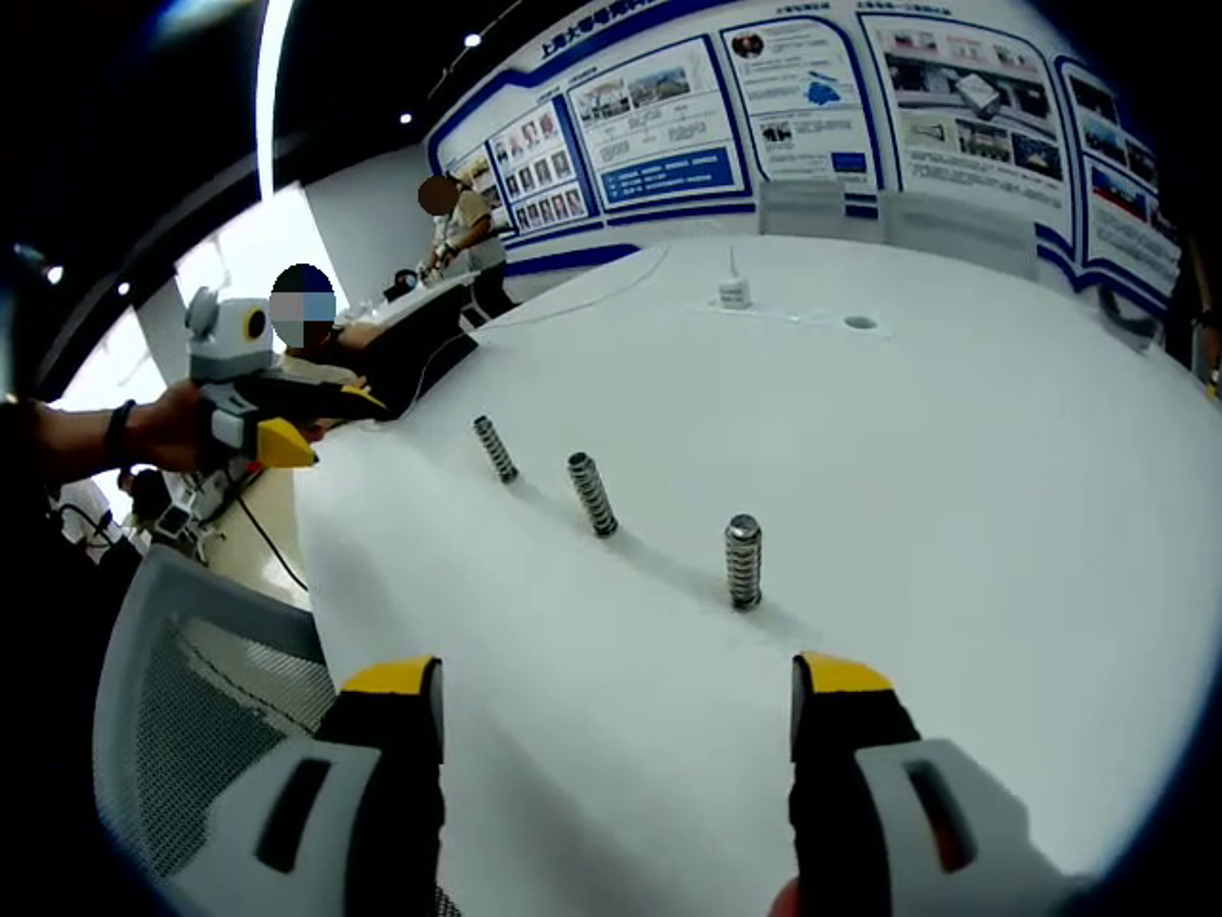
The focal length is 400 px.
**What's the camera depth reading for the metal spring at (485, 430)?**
Approx. 290 mm.

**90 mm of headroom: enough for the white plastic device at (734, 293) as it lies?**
Yep.

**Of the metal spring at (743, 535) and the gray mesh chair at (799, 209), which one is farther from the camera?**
The gray mesh chair.

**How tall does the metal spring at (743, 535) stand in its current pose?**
Approx. 59 mm.

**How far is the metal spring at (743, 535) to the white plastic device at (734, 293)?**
Approx. 417 mm.

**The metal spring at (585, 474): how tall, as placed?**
Approx. 56 mm.

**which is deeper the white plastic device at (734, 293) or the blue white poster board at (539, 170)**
The blue white poster board.

